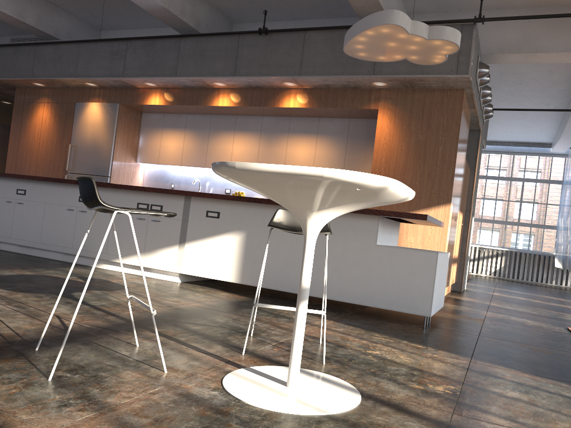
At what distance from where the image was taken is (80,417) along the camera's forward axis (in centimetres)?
165

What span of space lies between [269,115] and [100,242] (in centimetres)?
340

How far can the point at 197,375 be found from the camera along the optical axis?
87.8 inches

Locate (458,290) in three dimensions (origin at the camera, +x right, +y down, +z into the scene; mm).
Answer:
(2528, 1089, 8232)

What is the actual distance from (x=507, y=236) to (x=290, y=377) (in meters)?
13.7

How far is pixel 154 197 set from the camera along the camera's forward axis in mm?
5311

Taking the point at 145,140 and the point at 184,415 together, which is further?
the point at 145,140

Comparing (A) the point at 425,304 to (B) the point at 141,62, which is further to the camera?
(B) the point at 141,62

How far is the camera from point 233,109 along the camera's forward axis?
7681mm

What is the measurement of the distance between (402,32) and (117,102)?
5.52 metres

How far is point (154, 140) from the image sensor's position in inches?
341

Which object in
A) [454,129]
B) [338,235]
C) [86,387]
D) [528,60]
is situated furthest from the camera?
[528,60]

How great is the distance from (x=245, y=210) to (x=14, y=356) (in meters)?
2.88

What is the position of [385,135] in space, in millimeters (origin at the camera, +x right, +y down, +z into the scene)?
(1040, -1183, 6551)

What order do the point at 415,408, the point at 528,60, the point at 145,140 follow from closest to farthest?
the point at 415,408 → the point at 528,60 → the point at 145,140

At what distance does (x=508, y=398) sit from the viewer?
2.46 meters

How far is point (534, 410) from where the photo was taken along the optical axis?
2320mm

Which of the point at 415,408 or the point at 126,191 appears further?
the point at 126,191

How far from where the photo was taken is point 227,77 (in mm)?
6950

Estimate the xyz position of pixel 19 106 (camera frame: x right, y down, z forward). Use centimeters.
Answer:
(-536, -220, 921)

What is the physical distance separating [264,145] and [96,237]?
316cm

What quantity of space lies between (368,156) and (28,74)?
6.03 metres

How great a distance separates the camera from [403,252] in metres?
4.27
